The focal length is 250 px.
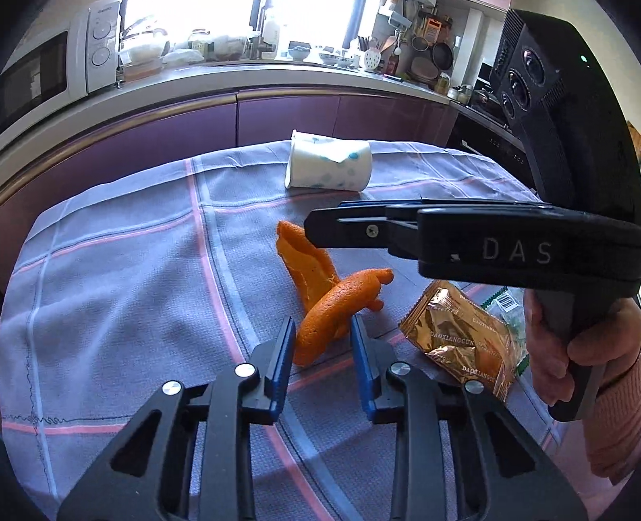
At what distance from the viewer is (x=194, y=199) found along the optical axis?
198mm

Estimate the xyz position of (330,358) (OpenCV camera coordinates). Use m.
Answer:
(0.005, 0.055, 0.133)

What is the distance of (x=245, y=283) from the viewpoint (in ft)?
0.518

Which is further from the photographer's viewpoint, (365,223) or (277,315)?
(277,315)

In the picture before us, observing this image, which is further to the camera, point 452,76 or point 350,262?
point 452,76

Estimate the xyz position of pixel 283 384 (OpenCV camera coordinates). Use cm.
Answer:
(-1.4, 4.6, 8.3)

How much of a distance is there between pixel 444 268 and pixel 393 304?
0.112 m

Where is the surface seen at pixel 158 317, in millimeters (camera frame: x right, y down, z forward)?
(-98, 35, 125)

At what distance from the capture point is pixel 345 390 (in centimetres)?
12.2

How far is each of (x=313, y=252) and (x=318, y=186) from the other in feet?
0.324

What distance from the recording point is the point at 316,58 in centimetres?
92.8

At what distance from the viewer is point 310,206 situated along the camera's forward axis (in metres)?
0.224

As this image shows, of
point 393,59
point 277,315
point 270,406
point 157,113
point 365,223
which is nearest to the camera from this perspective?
point 270,406

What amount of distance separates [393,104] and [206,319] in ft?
3.465

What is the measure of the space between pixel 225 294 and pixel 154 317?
0.164 feet

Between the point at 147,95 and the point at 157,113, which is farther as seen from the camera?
the point at 157,113

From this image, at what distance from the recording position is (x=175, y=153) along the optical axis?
420mm

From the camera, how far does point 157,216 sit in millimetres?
178

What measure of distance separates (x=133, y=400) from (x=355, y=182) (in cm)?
24.6

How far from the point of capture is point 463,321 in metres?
0.146

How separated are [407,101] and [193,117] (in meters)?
0.923

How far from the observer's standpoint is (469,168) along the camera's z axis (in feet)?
1.305

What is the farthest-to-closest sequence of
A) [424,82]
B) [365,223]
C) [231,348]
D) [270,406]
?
[424,82]
[231,348]
[365,223]
[270,406]
